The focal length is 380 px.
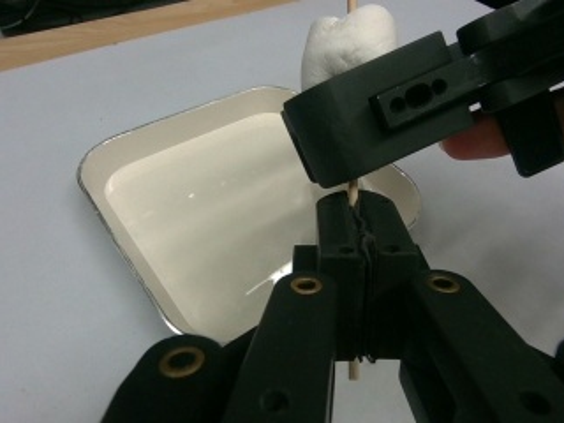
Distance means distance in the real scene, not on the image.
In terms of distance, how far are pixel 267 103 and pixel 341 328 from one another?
0.225 metres

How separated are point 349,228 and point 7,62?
1.287 ft

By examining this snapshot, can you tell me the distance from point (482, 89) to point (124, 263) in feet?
0.590

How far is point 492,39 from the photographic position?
0.086m

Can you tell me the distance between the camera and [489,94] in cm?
8.9

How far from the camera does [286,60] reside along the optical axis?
337 millimetres

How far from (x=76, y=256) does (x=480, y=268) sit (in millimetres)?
214

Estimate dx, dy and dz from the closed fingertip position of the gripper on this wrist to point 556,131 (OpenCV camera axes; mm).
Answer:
(70, -34, 6)

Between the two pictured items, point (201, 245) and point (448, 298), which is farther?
point (201, 245)

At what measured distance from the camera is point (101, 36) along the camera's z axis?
0.392m

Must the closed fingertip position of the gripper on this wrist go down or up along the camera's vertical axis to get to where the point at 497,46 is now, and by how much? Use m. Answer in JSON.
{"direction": "up", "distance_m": 0.047}

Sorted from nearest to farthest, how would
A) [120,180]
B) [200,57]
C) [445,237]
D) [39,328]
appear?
1. [39,328]
2. [445,237]
3. [120,180]
4. [200,57]

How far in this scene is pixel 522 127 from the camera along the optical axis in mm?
119

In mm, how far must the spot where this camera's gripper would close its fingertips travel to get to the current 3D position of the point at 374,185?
133

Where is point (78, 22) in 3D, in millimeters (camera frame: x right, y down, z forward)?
(-853, -799, 1683)

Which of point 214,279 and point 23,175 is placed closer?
point 214,279

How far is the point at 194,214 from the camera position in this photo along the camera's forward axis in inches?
8.70

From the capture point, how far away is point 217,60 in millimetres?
333

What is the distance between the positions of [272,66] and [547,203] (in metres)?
0.238

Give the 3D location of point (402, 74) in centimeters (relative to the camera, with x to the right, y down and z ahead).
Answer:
(2.9, -3.3, 9.0)

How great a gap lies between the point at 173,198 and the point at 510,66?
0.610ft

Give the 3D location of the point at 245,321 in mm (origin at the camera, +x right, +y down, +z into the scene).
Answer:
(-16, 51, 181)

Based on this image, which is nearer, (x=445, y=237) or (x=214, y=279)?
(x=214, y=279)

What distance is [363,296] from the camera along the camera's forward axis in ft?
0.259

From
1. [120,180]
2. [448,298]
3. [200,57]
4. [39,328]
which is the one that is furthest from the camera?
[200,57]

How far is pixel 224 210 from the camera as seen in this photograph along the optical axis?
0.223 meters

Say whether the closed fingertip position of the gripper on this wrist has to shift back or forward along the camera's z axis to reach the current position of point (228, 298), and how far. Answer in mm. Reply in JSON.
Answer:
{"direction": "forward", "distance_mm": 76}
